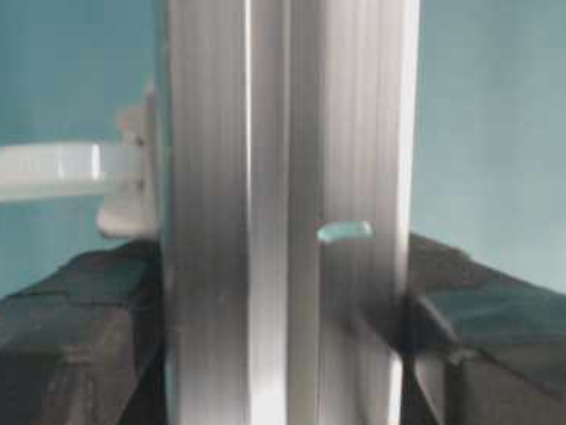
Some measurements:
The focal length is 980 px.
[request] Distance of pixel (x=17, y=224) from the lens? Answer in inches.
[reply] 16.2 in
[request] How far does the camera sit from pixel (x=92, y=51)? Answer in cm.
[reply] 39.8 cm
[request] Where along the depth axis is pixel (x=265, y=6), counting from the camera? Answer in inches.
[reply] 4.4 in
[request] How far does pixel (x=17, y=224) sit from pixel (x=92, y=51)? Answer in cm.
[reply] 7.9 cm
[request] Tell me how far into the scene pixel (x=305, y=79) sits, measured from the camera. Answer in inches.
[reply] 4.5 in
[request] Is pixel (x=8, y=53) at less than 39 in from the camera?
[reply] Yep
